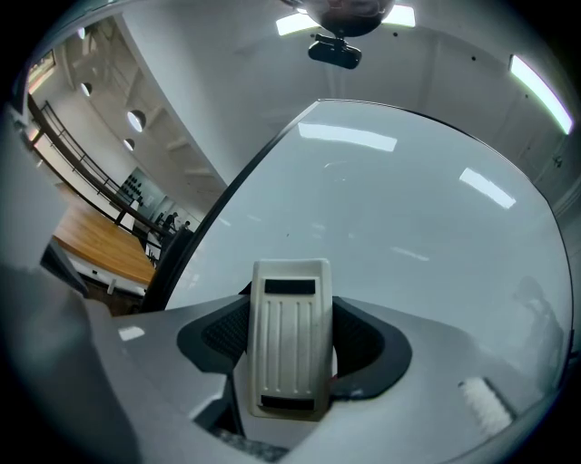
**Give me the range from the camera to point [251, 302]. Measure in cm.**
7.9

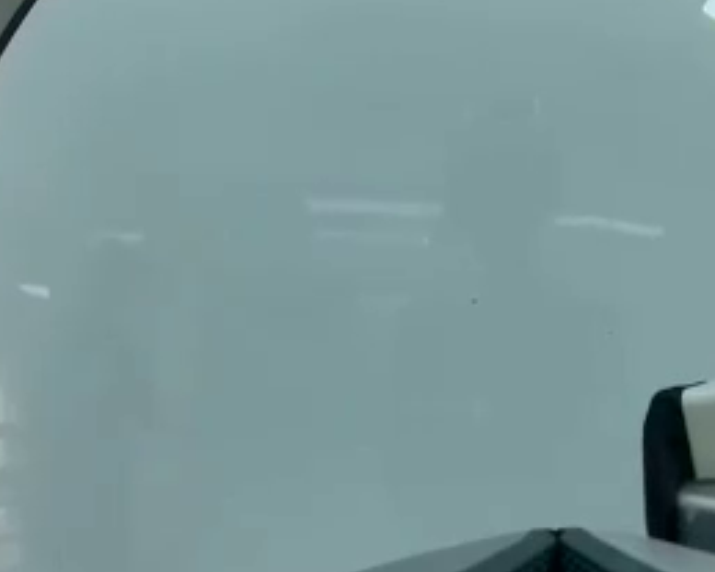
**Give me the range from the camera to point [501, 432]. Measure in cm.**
20.0

